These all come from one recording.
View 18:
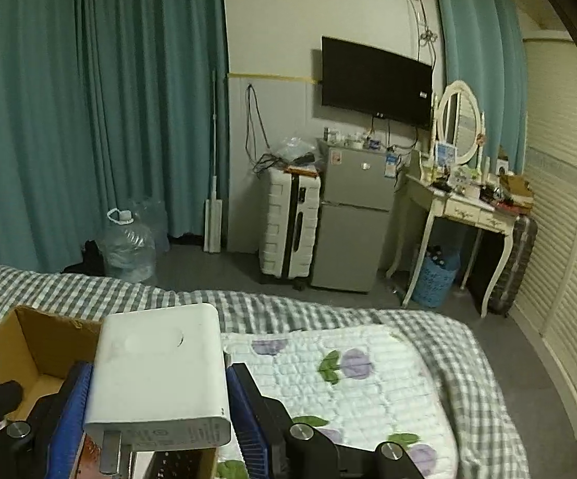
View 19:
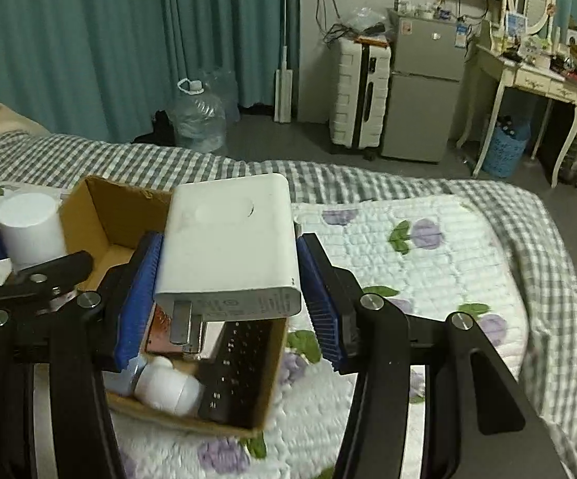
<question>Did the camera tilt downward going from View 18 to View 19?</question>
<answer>yes</answer>
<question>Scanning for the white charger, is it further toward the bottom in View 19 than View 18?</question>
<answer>no</answer>
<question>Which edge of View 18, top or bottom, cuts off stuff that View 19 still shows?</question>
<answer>bottom</answer>
